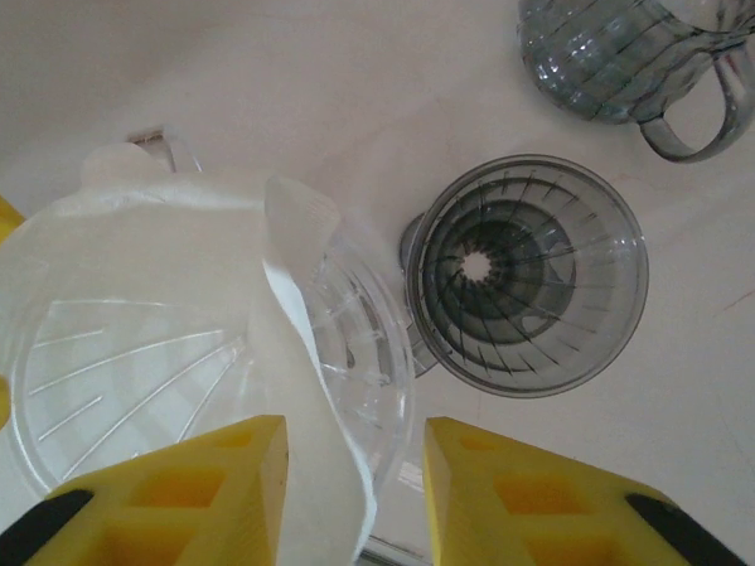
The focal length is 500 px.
Question: Exercise: find the lateral displacement from the fingertips to the jug handle.
Answer: right: 16.2 cm

Question: wrist cam says up or down from the gripper axis for the jug handle?
Answer: up

Question: Project the fingertip-to-jug handle vector onto the approach axis: how long is it?
Answer: 15.8 cm

